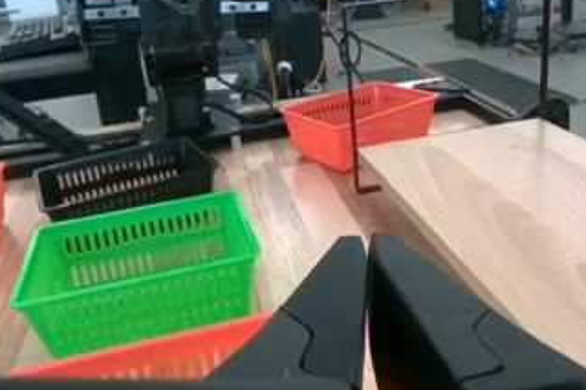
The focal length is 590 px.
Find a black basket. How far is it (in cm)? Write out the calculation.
Location: (68, 195)
Endpoints: (39, 195), (215, 161)
Size in the image = sqrt((215 - 39)^2 + (195 - 161)^2) = 179 px
Actual size ≈ 17.8 cm
Distance = focal length * actual size / size in the image = 590 * 17.8 / 179 = 58.7 cm
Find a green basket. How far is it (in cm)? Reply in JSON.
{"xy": [185, 246], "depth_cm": 49.8}
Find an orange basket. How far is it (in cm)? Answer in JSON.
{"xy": [325, 134], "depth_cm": 64.5}
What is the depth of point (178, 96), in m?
0.75
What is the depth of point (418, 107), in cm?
70.2
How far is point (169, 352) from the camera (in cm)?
31.3
